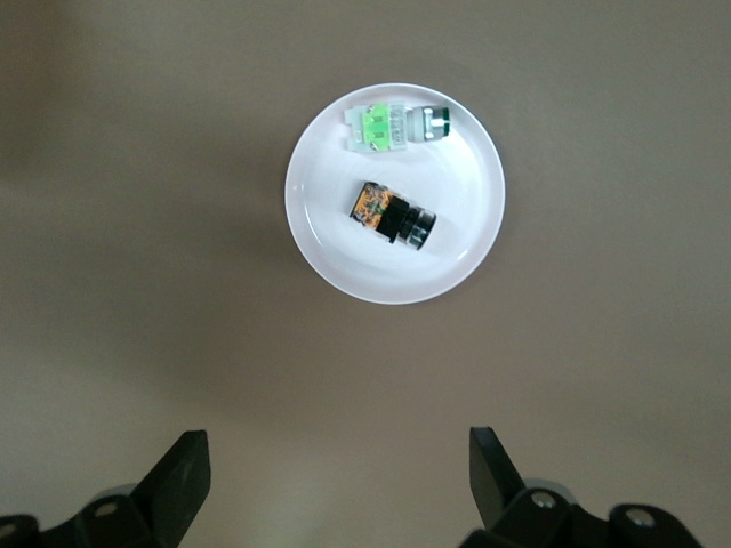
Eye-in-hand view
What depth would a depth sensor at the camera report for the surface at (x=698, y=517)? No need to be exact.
Roughly 46cm.
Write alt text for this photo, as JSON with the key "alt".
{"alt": "Overhead view of a white plate holding two small objects, with dark gripper jaws at the bottom edge"}
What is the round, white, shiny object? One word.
Plate
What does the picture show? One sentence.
Two small cylindrical or blocky objects, one clear and green and the other black and orange, lie on a round white plate on a plain brownish surface, with black gripper jaws at the bottom edge.
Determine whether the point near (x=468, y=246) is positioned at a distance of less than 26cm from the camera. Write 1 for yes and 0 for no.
0
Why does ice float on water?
Ice is less dense than liquid water, so it floats.
